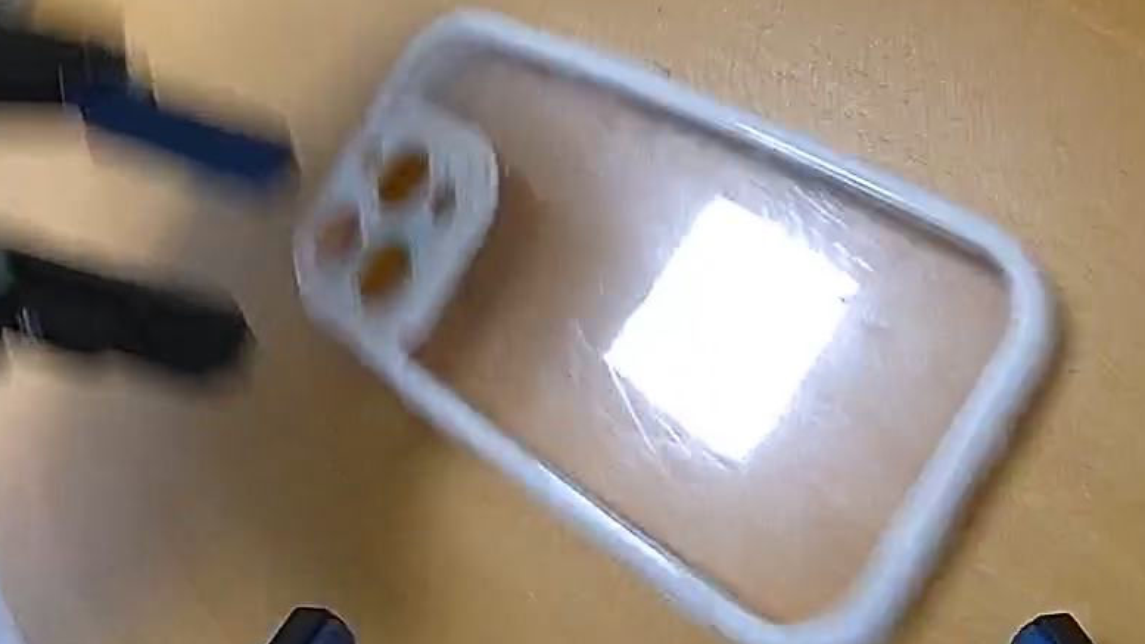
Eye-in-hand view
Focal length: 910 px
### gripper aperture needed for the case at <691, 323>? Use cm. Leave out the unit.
6.9

